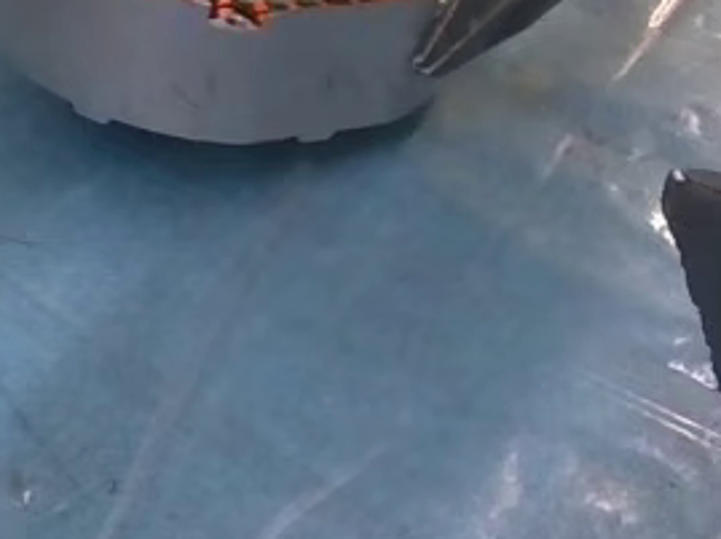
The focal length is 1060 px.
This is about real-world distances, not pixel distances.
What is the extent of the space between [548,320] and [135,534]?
6.3cm

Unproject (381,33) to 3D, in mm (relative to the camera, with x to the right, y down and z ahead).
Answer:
(3, -36, 159)

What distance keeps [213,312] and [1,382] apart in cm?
3.0

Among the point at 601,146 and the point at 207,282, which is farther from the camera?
the point at 601,146

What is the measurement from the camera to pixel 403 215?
0.542 ft

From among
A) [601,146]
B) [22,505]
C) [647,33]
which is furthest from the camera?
[647,33]

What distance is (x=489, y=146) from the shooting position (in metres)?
0.18

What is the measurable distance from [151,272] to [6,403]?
29 mm

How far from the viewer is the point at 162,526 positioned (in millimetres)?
126

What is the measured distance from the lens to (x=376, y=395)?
0.464 ft

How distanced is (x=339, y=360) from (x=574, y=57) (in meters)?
0.08

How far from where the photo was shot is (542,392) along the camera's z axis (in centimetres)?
14.4

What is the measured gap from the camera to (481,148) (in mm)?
177

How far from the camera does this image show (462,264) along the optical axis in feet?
0.52

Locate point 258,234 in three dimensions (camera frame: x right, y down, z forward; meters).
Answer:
(-0.015, -0.005, 0.160)

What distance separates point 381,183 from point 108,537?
0.236 feet

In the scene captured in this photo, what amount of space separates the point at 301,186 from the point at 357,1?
3.0 cm

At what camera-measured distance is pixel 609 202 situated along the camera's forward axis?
0.559 feet

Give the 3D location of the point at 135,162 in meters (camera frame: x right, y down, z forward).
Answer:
(-0.037, -0.017, 0.169)

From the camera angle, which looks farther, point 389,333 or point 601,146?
point 601,146

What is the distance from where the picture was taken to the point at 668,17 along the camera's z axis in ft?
0.68

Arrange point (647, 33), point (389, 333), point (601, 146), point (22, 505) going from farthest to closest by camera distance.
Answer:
1. point (647, 33)
2. point (601, 146)
3. point (389, 333)
4. point (22, 505)
